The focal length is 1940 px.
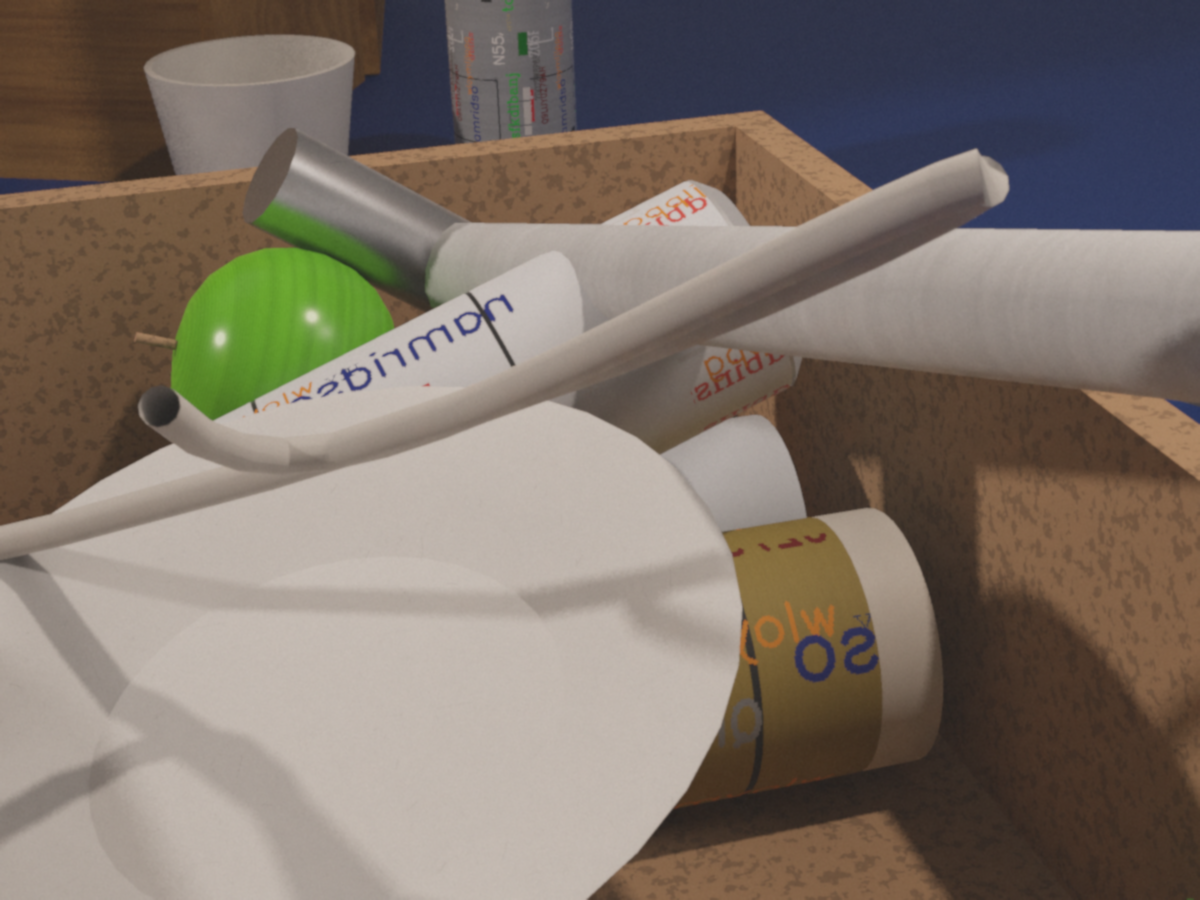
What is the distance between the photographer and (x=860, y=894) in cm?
43.1

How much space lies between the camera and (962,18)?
47.45 inches

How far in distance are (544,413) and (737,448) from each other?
0.116 meters

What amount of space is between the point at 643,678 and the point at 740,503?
0.155 m

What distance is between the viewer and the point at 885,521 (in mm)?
459

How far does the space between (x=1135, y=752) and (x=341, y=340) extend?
0.677ft

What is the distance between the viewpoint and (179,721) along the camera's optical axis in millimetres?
374

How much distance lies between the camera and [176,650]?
390 mm

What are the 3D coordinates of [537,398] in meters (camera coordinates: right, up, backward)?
(-0.010, 0.008, -0.311)

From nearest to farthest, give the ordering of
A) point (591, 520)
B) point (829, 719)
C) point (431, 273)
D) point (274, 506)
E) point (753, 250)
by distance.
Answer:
point (753, 250) → point (591, 520) → point (274, 506) → point (829, 719) → point (431, 273)

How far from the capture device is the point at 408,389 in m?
0.416

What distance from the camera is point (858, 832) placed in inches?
17.79

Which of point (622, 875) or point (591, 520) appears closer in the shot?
point (591, 520)

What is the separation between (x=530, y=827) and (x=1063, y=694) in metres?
0.141

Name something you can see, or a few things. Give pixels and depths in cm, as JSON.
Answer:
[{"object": "hammer", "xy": [882, 316], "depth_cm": 32.8}]

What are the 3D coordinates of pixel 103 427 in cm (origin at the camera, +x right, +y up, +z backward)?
(-14.2, 0.6, -55.5)

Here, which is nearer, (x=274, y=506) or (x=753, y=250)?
(x=753, y=250)

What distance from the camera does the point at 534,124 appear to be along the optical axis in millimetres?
815
